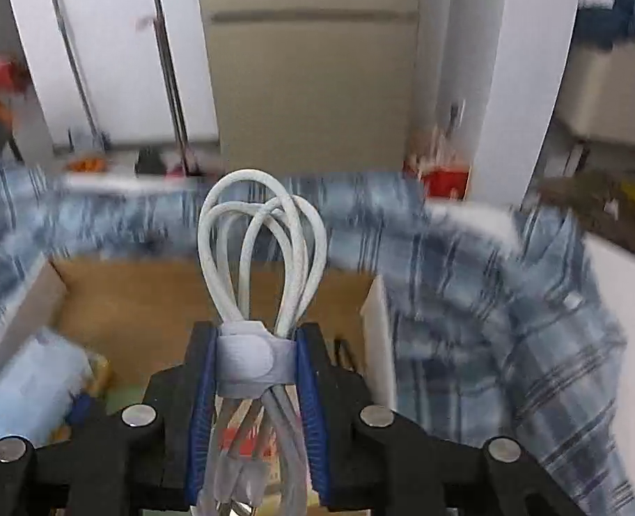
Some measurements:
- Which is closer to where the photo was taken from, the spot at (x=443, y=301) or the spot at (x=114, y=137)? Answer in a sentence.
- The spot at (x=443, y=301) is closest.
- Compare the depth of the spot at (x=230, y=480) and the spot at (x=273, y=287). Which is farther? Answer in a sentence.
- That's the spot at (x=273, y=287).
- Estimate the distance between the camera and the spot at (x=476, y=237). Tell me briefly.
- Around 32 cm.
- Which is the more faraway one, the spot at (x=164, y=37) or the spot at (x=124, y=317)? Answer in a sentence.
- The spot at (x=164, y=37) lies farther out.
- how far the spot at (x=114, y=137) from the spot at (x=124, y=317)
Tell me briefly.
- About 167 cm.
